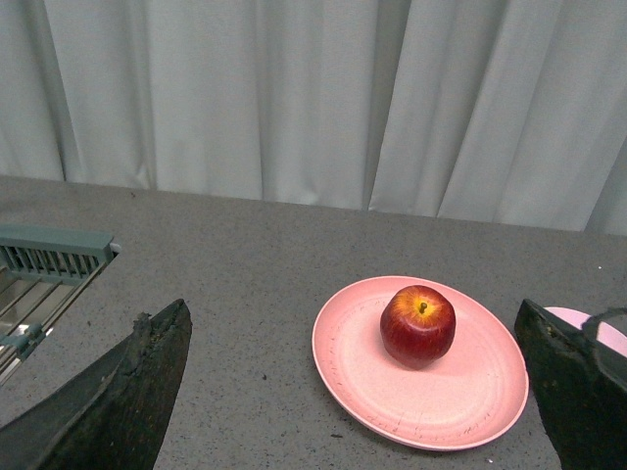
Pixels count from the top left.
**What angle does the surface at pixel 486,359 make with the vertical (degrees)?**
About 69°

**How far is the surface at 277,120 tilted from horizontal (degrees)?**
About 87°

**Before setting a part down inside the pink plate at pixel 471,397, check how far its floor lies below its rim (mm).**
About 24 mm

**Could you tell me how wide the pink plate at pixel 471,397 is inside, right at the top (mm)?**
About 219 mm

